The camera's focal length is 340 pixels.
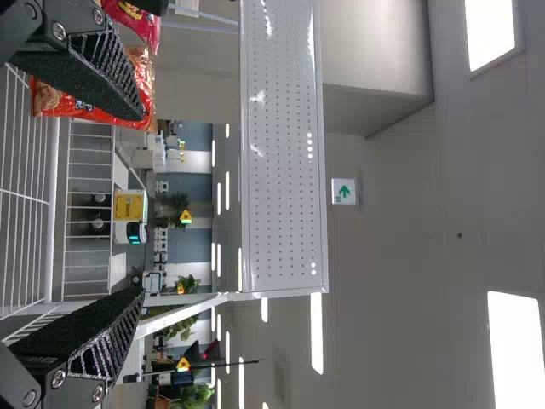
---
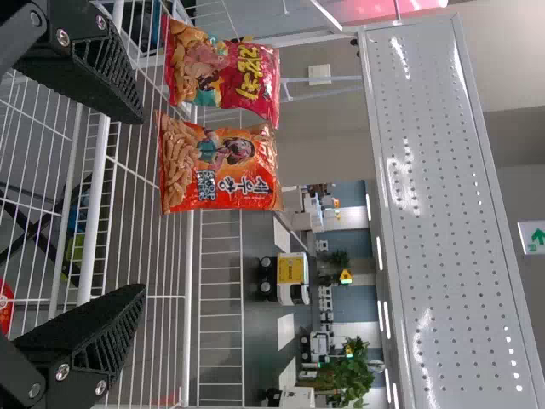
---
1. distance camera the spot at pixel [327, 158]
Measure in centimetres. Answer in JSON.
{"estimate_cm": 199}
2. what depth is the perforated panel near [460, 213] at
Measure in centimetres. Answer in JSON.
{"estimate_cm": 54}
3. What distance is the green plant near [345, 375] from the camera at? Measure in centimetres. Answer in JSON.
{"estimate_cm": 693}
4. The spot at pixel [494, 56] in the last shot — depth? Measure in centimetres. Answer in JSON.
{"estimate_cm": 163}
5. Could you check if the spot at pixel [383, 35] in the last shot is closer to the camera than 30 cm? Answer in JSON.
{"estimate": false}
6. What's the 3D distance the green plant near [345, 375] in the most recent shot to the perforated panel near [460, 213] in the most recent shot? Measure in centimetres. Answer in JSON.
{"estimate_cm": 741}
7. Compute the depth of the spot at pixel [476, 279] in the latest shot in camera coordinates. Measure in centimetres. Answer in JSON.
{"estimate_cm": 51}
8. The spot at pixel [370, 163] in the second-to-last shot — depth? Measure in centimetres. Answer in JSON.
{"estimate_cm": 275}
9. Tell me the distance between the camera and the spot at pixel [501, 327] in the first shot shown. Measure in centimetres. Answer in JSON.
{"estimate_cm": 155}
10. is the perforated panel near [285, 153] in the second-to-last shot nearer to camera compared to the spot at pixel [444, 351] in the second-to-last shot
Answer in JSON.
{"estimate": true}
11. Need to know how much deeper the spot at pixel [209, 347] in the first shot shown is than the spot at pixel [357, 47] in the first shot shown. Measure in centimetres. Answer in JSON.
{"estimate_cm": 372}
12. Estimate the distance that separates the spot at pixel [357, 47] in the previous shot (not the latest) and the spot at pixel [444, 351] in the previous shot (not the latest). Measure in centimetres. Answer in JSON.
{"estimate_cm": 186}
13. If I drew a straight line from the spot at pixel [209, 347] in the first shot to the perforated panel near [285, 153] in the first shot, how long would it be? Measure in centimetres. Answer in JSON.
{"estimate_cm": 572}
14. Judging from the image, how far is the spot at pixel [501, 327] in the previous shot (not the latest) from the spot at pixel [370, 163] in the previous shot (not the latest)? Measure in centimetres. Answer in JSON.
{"estimate_cm": 153}
